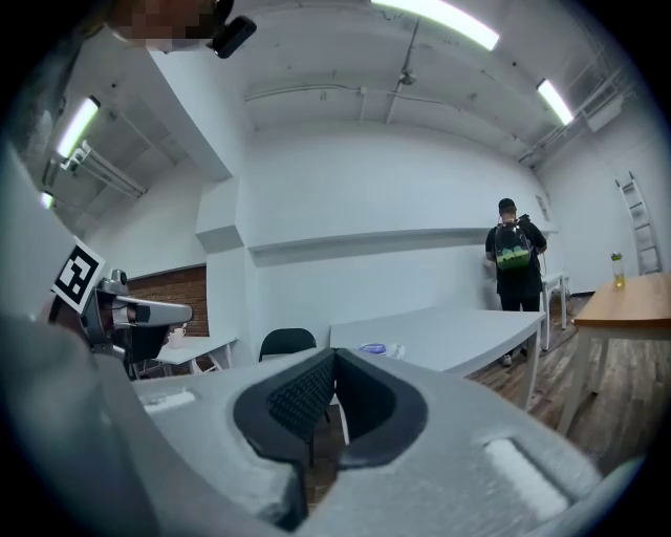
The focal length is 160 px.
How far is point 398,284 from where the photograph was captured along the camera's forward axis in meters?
1.323

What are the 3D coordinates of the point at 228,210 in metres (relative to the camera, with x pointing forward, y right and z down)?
(1.033, -0.852, -0.445)

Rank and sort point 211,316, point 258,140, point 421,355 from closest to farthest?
point 421,355 → point 211,316 → point 258,140

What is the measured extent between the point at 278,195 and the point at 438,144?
6.764 feet

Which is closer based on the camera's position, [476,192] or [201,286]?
[201,286]

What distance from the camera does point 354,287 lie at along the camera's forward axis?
1304 mm

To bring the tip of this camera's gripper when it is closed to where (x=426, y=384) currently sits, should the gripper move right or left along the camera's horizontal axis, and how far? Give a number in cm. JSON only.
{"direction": "right", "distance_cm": 4.7}

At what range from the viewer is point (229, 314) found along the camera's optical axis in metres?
1.048

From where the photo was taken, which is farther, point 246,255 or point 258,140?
point 258,140

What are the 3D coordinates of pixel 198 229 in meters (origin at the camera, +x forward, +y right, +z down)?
(1.000, -1.117, -0.311)

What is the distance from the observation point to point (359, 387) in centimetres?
7.9

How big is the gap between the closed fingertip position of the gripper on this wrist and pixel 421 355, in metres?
0.517

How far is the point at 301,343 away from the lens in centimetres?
99.1

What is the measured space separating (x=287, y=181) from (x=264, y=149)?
1.914ft

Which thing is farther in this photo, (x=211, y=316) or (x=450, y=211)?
(x=450, y=211)

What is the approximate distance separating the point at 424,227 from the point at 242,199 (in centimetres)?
157.6

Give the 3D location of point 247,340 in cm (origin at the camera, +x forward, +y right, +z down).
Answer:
(102.1, -67.4, 53.7)

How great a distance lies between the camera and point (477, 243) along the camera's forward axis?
4.715ft

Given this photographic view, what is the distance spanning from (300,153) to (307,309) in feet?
4.907

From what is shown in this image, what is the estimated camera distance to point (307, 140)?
1.398 m

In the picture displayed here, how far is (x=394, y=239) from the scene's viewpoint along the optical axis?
139.0 centimetres

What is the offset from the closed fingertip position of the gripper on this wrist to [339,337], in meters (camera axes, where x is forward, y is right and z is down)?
(0.759, 0.009, 0.344)

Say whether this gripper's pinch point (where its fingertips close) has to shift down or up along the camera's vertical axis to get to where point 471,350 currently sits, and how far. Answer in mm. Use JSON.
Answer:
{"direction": "down", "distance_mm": 211}

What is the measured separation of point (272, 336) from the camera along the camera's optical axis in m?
1.046

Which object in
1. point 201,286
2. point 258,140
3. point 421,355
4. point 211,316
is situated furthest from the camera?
point 258,140

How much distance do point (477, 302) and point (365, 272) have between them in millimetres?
1273

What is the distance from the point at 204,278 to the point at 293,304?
93.8cm
